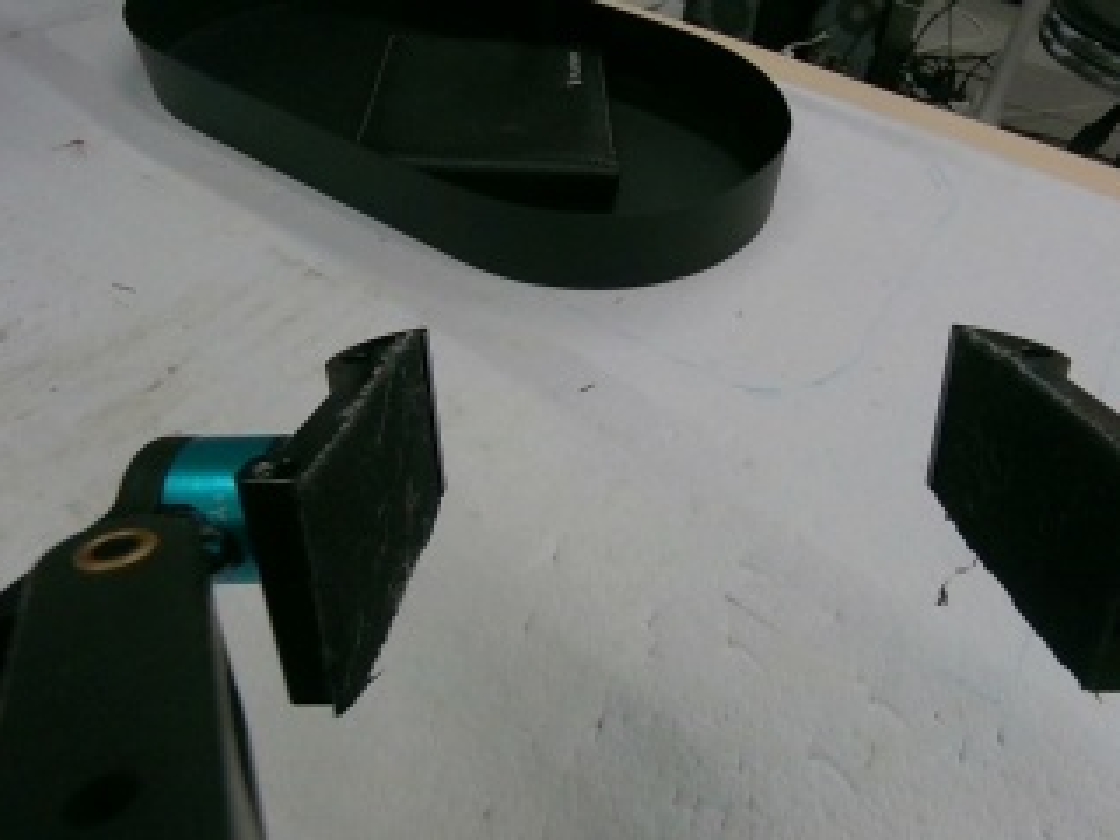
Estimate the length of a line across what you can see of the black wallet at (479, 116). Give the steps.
Real size ≈ 9.5 cm
Edge pixels: (368, 106), (612, 130)
Size in pixels = sqrt((612 - 368)^2 + (130 - 106)^2) = 245 px
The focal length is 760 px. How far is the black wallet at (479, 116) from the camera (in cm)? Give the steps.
Depth = focal length * real size / size in pixels = 760 * 9.5 / 245 = 29.5 cm
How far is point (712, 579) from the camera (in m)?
0.18
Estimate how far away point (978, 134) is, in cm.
36.9
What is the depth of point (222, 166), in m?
0.29
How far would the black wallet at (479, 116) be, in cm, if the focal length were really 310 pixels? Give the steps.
Depth = focal length * real size / size in pixels = 310 * 9.5 / 245 = 12.0 cm
